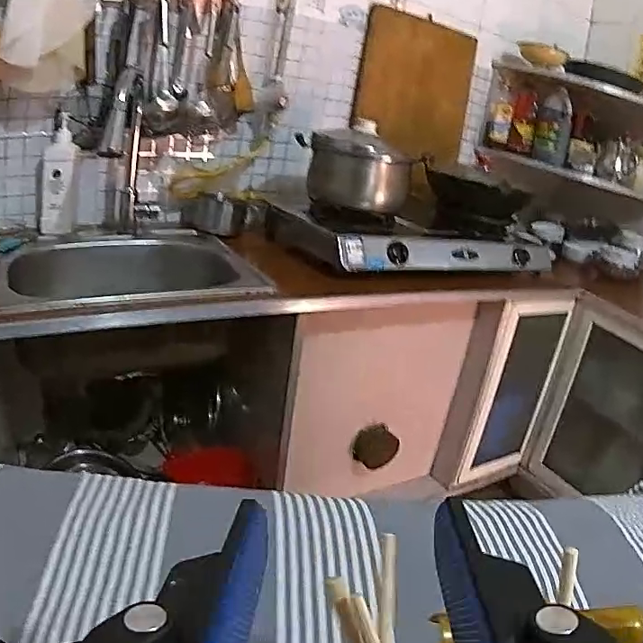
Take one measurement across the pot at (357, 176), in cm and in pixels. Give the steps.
Actual size ~ 22.7 cm
Edges: (311, 157), (411, 173)
Size in the image = sqrt((411 - 311)**2 + (173 - 157)**2) = 101 px
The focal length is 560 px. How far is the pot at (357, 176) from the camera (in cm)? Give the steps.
Distance = focal length * actual size / size in the image = 560 * 22.7 / 101 = 125.9 cm
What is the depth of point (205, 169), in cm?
128.6
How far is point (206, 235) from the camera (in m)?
1.267
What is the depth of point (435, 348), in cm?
134.3
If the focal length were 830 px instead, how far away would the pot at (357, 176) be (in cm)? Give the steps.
Distance = focal length * actual size / size in the image = 830 * 22.7 / 101 = 186.5 cm
